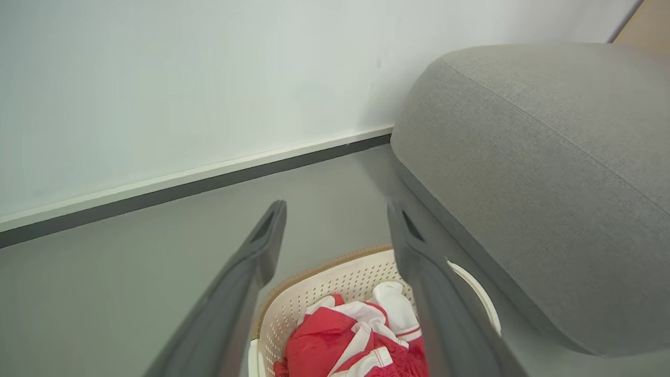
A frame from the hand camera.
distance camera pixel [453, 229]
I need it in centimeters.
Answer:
Around 50.6 cm
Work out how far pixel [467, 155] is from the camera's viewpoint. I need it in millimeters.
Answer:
Around 424 mm
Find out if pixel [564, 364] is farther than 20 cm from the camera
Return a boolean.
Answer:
True
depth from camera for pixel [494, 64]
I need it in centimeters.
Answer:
Around 41.6 cm
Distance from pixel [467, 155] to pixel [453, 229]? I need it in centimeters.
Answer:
Around 15.7 cm
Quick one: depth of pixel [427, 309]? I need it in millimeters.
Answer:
Around 72 mm
